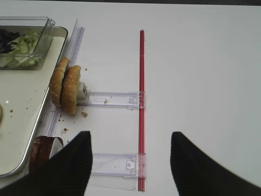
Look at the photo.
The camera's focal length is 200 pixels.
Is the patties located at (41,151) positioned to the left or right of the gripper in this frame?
left
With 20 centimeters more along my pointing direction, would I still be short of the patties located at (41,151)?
no
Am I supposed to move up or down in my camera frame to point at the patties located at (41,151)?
down
